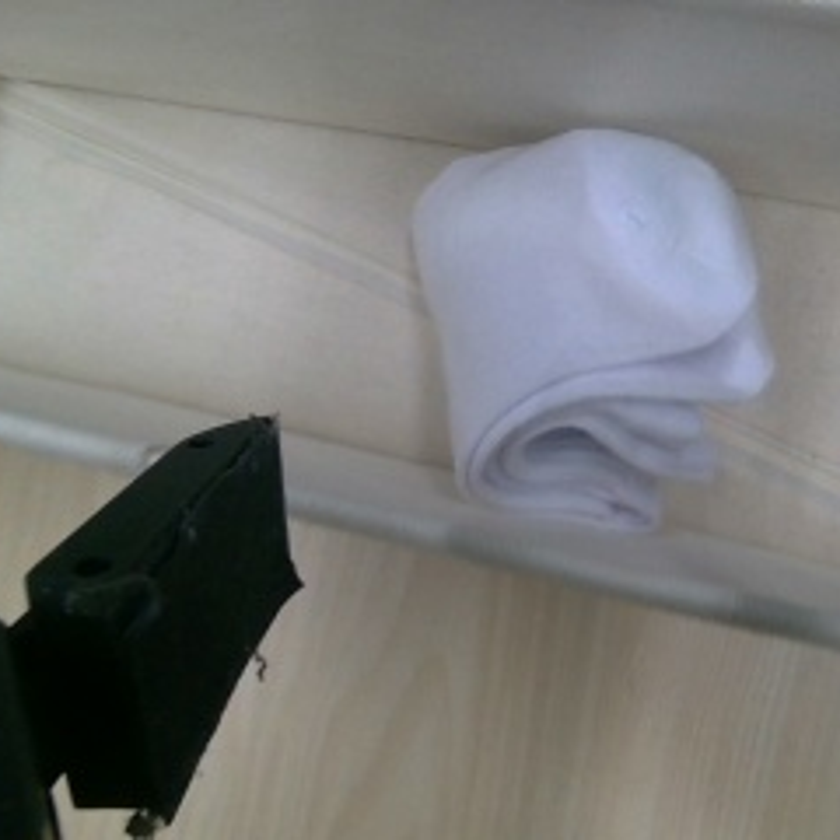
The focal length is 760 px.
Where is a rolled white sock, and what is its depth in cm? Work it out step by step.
Position in the image: (586, 316)
Edge pixels: (441, 360), (757, 300)
Size in the image = sqrt((757 - 441)^2 + (360 - 300)^2) = 322 px
Actual size: about 8.5 cm
Distance from the camera = focal length * actual size / size in the image = 760 * 8.5 / 322 = 20.1 cm
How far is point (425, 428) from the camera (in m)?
0.233
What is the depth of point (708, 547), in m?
0.207
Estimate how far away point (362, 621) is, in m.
0.235
